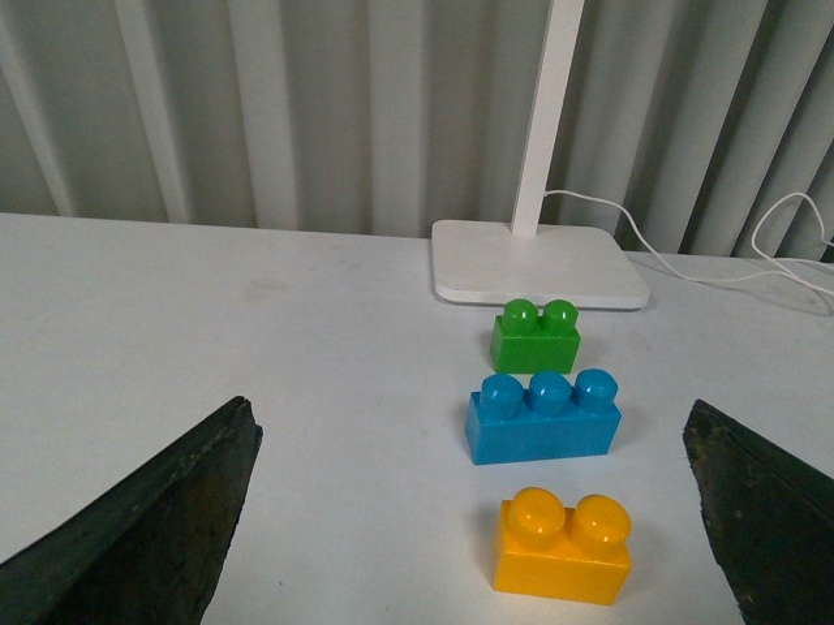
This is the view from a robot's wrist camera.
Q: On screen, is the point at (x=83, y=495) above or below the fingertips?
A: below
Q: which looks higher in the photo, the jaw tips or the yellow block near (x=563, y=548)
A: the jaw tips
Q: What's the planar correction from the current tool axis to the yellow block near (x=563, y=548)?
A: right 6.4 cm; down 15.7 cm
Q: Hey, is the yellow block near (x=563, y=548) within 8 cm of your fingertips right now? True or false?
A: false
